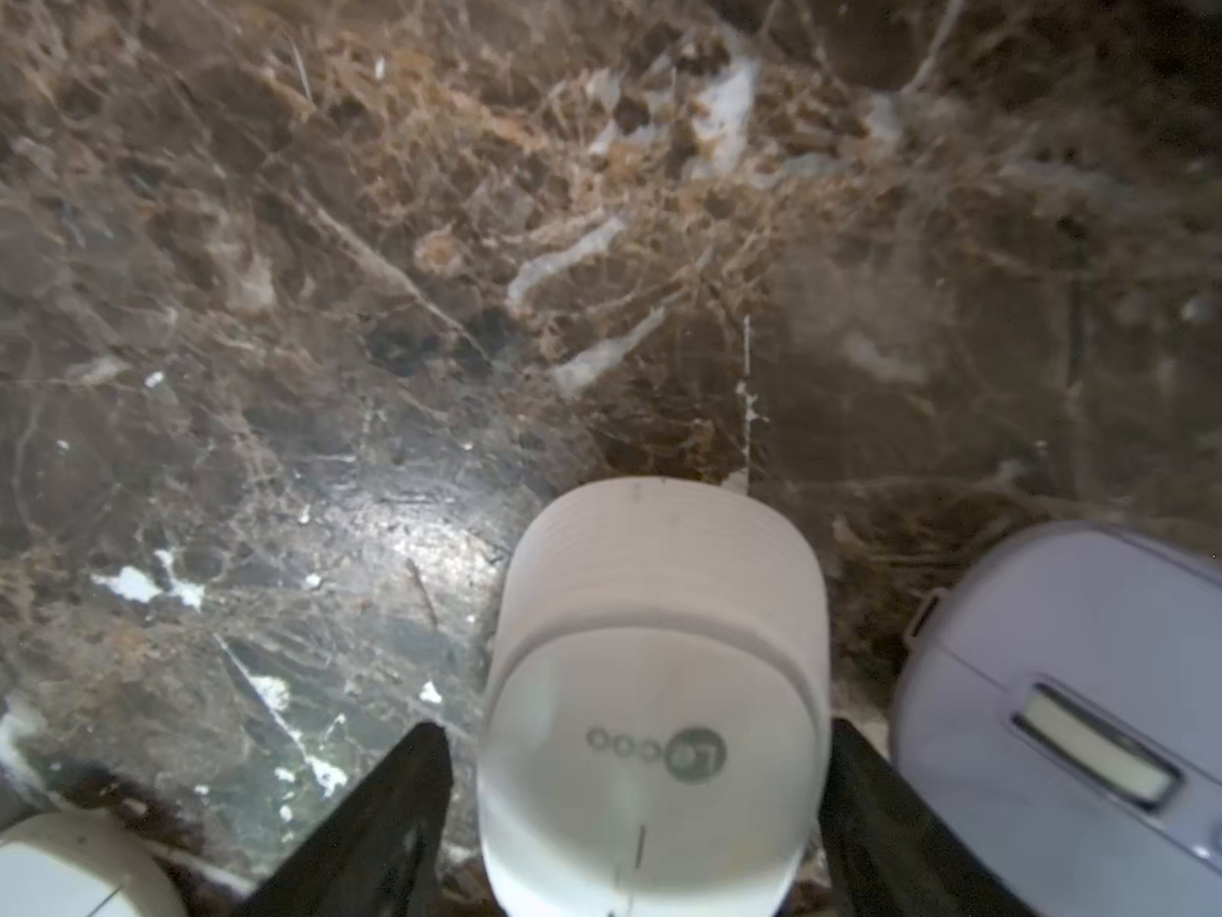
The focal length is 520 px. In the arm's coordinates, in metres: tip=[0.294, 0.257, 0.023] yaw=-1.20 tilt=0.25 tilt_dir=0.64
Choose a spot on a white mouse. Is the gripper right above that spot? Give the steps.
White mouse: pixel (654, 675)
Where the gripper would land: (633, 750)
Offset right in the image ≈ 0.005 m
Offset up in the image ≈ 0.026 m
Image right, in the arm's axes = (cos(yaw), sin(yaw)) = (cos(-1.20), sin(-1.20)) = (0.362, -0.932)
Image up, in the arm's axes = (-sin(yaw), cos(yaw)) = (0.932, 0.362)
Move = offset right × image right + offset up × image up = 0.005 × (0.362, -0.932) + 0.026 × (0.932, 0.362) = (0.026, 0.005) m
New position = tip + move = (0.294, 0.257) + (0.026, 0.005) = (0.320, 0.262) m
Length of the move = √(0.026² + 0.005²) = 0.026 m
Lined up (within 0.02 m)? 0.026 ≥ 0.02, so no
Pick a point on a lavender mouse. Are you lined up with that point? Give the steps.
Lavender mouse: pixel (1123, 714)
Where the gripper would land: (633, 750)
Offset right in the image ≈ 0.070 m
Offset up in the image ≈ 0.022 m
Image right, in the arm's axes = (cos(yaw), sin(yaw)) = (cos(-1.20), sin(-1.20)) = (0.362, -0.932)
Image up, in the arm's axes = (-sin(yaw), cos(yaw)) = (0.932, 0.362)
Move = offset right × image right + offset up × image up = 0.070 × (0.362, -0.932) + 0.022 × (0.932, 0.362) = (0.046, -0.057) m
New position = tip + move = (0.294, 0.257) + (0.046, -0.057) = (0.340, 0.200) m
Length of the move = √(0.046² + (-0.057)²) = 0.073 m
Lined up (within 0.02 m)? 0.073 ≥ 0.02, so no
